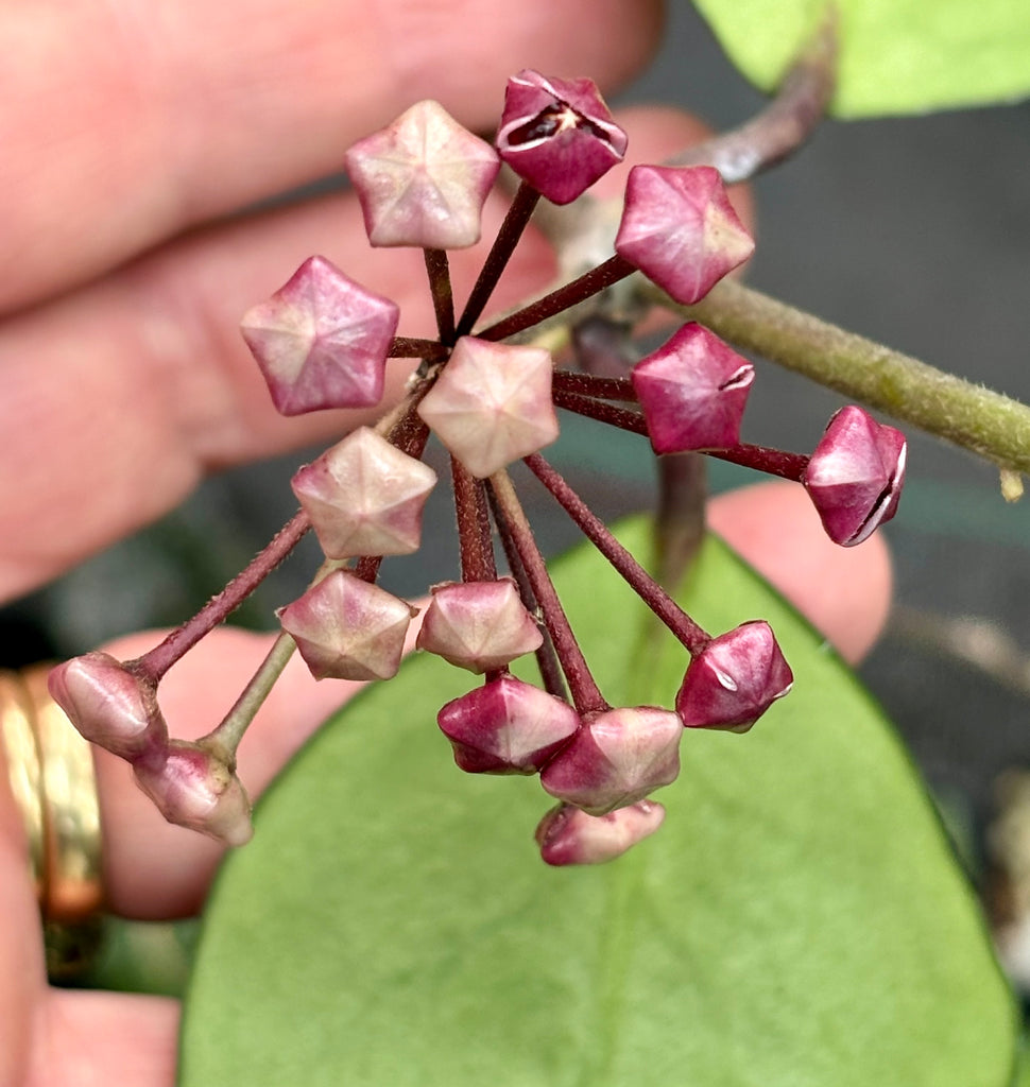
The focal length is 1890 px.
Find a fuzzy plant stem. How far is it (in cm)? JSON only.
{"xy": [548, 599], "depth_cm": 12.3}
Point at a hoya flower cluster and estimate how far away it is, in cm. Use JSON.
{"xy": [482, 449], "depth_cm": 11.6}
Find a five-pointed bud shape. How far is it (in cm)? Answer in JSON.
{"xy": [322, 341], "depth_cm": 11.6}
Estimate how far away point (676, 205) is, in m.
0.117
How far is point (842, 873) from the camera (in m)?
0.156
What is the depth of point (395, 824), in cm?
16.0
